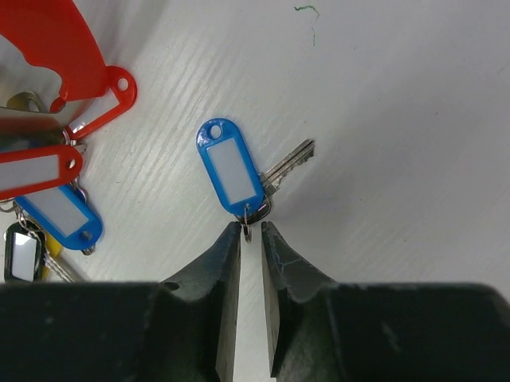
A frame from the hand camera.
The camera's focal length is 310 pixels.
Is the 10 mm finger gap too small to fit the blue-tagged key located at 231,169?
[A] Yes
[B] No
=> A
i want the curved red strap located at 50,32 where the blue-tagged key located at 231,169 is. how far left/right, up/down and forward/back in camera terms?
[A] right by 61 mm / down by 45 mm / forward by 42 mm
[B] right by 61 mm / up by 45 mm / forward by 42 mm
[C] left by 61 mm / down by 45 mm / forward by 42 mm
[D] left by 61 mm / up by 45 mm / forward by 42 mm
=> A
